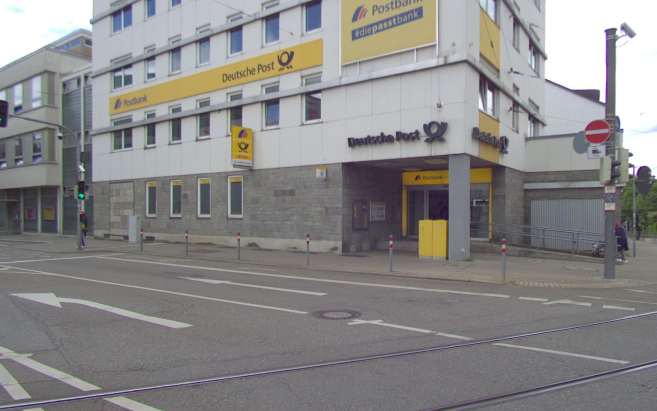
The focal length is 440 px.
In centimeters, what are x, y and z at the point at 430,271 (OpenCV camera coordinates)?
(272, 170, 1151)

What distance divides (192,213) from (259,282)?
1298cm

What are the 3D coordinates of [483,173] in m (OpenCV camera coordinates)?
(6.56, -1.31, 18.20)

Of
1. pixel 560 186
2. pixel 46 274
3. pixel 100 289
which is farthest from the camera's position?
pixel 560 186

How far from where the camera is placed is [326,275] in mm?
11357

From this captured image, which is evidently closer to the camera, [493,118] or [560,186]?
[493,118]

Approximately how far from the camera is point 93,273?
12.3 metres

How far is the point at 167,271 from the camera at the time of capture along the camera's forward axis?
13.0 metres

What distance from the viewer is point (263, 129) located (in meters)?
19.5

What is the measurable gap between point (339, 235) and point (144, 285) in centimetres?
826

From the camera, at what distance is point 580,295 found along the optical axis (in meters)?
7.93

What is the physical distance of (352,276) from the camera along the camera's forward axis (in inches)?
449

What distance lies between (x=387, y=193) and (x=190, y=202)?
10035 mm

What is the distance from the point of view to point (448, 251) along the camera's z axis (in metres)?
14.4

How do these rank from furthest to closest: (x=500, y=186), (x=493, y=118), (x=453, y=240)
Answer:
(x=500, y=186), (x=493, y=118), (x=453, y=240)

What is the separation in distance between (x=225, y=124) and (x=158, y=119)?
5371 mm

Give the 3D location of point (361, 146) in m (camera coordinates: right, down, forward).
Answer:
(1.22, -2.14, 16.24)

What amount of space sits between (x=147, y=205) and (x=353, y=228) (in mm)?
13480

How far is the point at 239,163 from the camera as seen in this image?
19.1 metres

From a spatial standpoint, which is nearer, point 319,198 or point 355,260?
point 355,260

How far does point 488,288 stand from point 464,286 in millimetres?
649

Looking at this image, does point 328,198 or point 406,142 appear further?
point 328,198

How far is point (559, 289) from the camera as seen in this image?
347 inches
